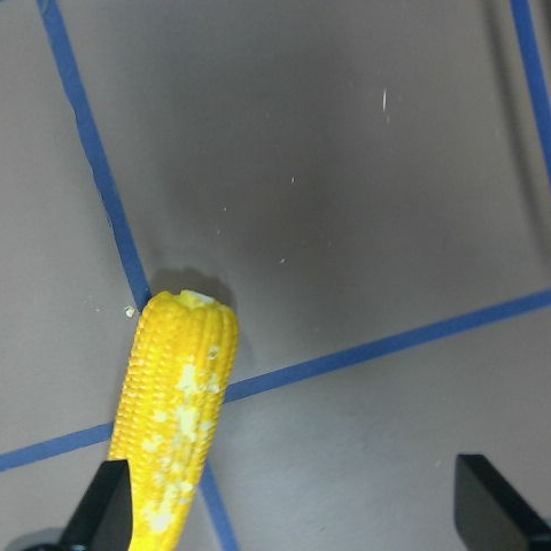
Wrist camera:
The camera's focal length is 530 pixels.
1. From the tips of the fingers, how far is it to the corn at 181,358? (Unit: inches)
4.1
